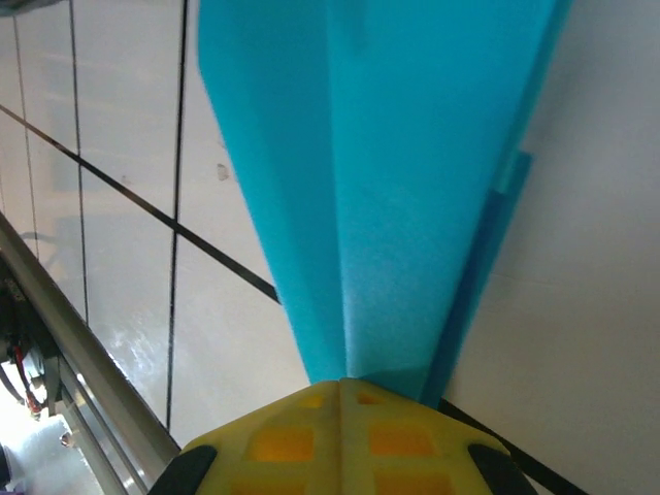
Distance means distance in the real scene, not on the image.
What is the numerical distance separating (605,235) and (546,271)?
10mm

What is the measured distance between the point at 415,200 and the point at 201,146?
3.20 inches

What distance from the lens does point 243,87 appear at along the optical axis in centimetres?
10.4

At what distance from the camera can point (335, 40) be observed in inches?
3.04

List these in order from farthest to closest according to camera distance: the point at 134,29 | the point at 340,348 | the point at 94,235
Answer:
the point at 94,235
the point at 134,29
the point at 340,348

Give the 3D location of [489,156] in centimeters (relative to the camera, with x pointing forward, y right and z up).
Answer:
(6.3, 2.5, 1.5)

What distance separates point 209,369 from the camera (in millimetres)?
147

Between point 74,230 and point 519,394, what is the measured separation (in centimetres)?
24.1

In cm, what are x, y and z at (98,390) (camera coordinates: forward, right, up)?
(25.1, -14.4, -8.6)

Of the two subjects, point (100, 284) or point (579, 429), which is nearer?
point (579, 429)

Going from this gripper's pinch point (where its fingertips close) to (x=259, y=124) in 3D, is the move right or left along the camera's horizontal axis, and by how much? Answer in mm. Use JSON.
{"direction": "left", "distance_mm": 20}

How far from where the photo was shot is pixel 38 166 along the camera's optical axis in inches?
10.20

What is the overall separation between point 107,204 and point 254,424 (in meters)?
0.158

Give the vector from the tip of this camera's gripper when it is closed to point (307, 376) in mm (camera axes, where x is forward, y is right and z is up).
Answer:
(17, -8, 0)

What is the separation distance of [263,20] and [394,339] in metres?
0.079

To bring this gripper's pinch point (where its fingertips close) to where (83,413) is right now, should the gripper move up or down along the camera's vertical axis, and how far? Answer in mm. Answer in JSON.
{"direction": "down", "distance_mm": 78}

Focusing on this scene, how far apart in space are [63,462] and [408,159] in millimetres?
413

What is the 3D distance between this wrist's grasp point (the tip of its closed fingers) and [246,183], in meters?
0.060

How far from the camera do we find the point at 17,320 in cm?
33.8

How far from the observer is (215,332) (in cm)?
14.0

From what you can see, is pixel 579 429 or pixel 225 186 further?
pixel 225 186

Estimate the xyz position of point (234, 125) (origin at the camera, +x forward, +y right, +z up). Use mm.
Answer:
(109, -25, 34)

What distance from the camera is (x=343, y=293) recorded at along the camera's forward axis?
89mm

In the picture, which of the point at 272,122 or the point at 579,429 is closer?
the point at 579,429

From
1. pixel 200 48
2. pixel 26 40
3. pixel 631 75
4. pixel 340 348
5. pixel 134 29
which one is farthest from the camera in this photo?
pixel 26 40

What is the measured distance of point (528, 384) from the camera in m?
0.070

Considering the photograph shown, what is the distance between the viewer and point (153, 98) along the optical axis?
0.144m
